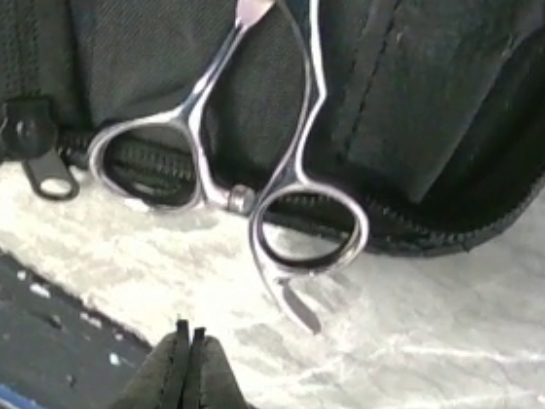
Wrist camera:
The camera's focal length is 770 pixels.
From the lens, the point at (34, 343) is about nine inches away.
The direct distance between the point at (191, 20) and the point at (76, 295) works out to four inches.
Of the point at (191, 20) and the point at (76, 295), the more remote from the camera is the point at (76, 295).
The camera depth at the point at (271, 28) is five inches.
In the depth comparison of the point at (39, 219) and the point at (228, 184), the closer one is the point at (228, 184).
The 3D distance between the point at (34, 343) and the point at (269, 180) comes to four inches.
The estimated distance from the point at (271, 28) to the point at (39, 219) is three inches.
Looking through the camera, the point at (269, 180) is about six inches away.
